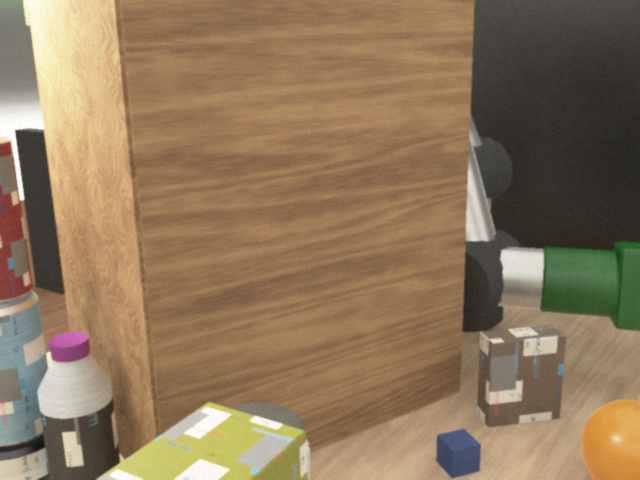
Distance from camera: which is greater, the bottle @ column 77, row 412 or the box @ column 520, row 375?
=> the box
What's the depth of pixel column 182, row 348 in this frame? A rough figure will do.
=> approx. 539 millimetres
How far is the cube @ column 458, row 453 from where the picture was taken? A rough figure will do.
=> approx. 592 millimetres
